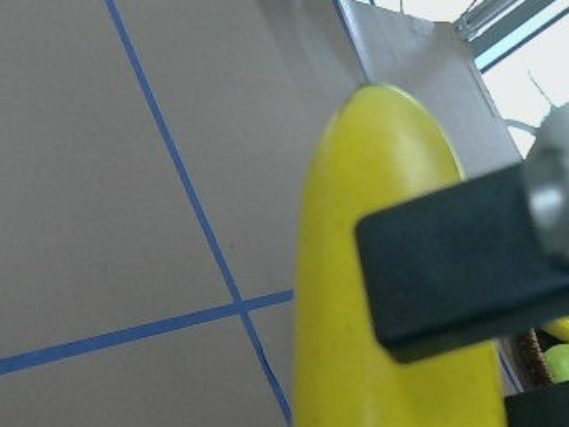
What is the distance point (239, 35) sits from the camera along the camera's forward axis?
86.9 cm

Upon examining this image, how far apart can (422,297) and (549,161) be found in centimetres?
3.1

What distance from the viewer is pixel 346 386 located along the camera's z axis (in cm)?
13.8

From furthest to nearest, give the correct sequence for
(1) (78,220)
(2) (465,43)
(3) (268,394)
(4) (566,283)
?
(2) (465,43) > (3) (268,394) > (1) (78,220) > (4) (566,283)

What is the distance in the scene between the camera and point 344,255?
150 mm

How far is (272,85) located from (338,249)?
73.0cm

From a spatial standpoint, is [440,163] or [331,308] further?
[440,163]

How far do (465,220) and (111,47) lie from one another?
62.8cm

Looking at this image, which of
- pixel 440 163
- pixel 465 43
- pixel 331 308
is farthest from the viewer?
pixel 465 43

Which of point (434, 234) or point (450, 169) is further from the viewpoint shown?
point (450, 169)

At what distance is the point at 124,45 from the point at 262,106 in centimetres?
16.6

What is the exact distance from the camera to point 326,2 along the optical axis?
105.4 cm

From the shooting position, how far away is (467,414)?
0.138 metres

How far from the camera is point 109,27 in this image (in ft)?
2.382

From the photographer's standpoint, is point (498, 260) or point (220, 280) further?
point (220, 280)

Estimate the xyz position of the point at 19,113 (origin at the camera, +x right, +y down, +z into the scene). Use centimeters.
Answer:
(-20.1, -7.5, 60.6)

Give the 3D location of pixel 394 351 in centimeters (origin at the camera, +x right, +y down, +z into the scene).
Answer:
(1.9, 2.4, 13.2)

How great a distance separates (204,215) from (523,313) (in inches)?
22.80

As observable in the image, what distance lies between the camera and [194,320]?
0.624 m

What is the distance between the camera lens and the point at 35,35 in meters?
0.656

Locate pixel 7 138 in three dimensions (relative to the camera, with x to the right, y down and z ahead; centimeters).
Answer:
(-20.3, -5.4, 58.6)

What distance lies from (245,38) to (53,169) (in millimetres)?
342

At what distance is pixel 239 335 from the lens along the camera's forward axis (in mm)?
650
